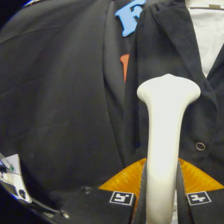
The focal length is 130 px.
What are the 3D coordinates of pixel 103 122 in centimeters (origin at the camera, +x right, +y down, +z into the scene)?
(-7.3, 8.9, 100.8)

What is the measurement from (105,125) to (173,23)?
924 mm

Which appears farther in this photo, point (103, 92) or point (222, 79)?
point (103, 92)

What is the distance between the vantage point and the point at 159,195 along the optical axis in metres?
0.087

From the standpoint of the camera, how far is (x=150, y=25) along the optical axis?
224 millimetres

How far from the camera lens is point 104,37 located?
81.8 centimetres

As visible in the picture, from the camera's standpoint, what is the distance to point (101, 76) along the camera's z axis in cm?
89.9

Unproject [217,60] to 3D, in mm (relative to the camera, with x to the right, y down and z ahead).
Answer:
(176, -110, 150)

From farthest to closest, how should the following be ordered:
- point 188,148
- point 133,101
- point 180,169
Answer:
point 133,101
point 188,148
point 180,169

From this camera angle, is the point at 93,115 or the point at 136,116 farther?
the point at 93,115

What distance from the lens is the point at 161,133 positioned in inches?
4.68

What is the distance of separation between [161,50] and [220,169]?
0.347m

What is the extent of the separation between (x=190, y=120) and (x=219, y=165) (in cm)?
15.1

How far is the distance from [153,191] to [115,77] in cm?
81.6

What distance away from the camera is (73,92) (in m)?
0.827

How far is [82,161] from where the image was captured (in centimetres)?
101.2

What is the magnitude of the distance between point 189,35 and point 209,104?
0.169 meters

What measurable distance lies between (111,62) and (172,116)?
32.04 inches

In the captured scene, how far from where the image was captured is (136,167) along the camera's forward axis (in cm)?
11.9

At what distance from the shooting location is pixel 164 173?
3.87 inches

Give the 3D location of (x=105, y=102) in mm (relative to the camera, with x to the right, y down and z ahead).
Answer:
(-55, -79, 975)

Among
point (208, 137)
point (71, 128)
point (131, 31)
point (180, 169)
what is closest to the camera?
point (180, 169)

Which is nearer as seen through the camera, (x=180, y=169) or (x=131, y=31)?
(x=180, y=169)
